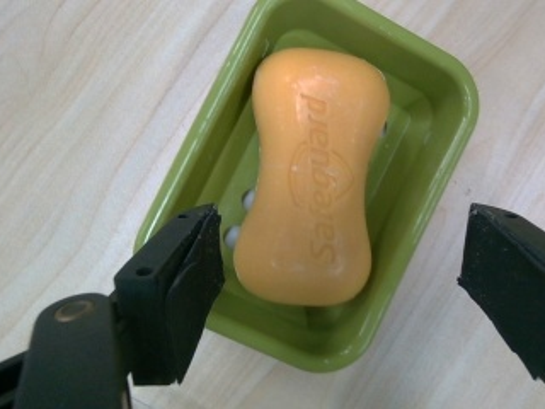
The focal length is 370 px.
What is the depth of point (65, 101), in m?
0.154
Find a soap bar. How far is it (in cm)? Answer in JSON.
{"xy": [312, 174], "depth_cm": 12.4}
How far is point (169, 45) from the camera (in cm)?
15.8
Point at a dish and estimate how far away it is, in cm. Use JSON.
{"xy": [443, 94], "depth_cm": 14.5}
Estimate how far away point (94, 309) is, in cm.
6.4
